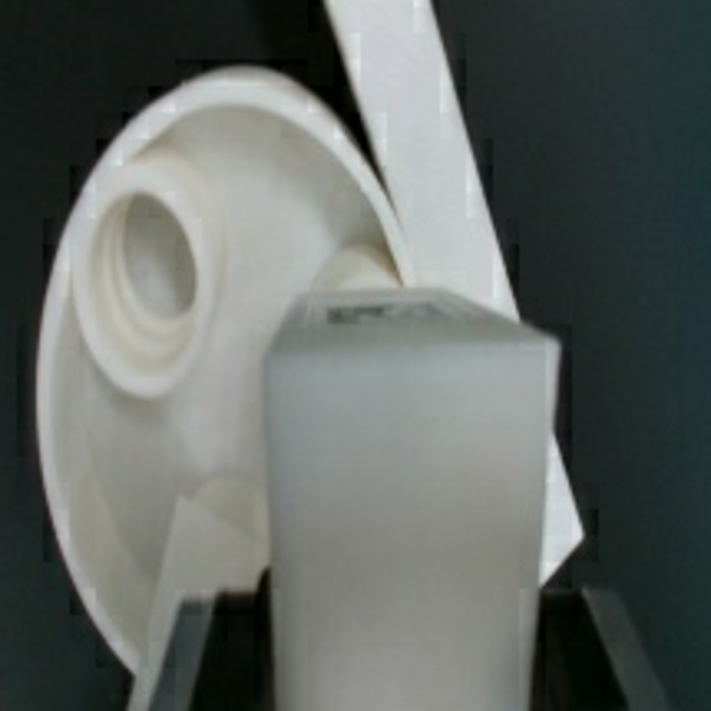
What is the distance between the camera and the point at (216, 550)?
(A) 4cm (B) 14cm (C) 2cm (D) 7cm

B

Estimate the distance between the camera and the round white seat @ (157, 444).
(A) 16cm (B) 8cm

A

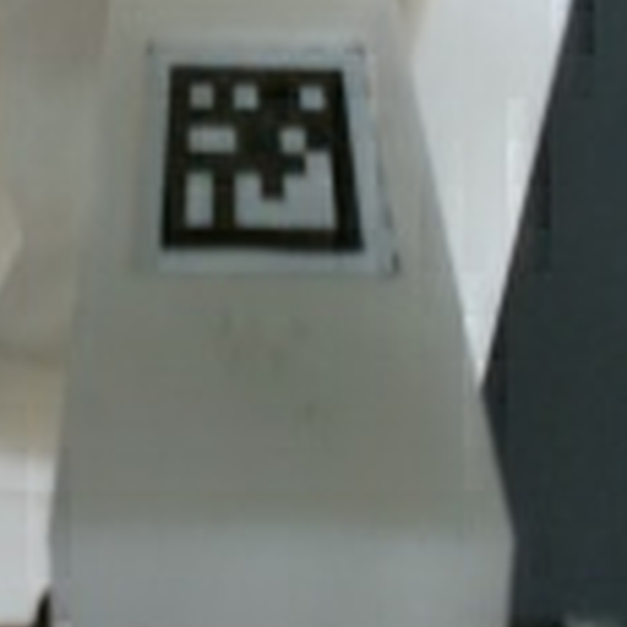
What is the distance between the camera and the point at (624, 553)?
(A) 38cm (B) 9cm (C) 19cm

C

Estimate the distance between the camera and the point at (553, 100).
(A) 16cm (B) 24cm

A

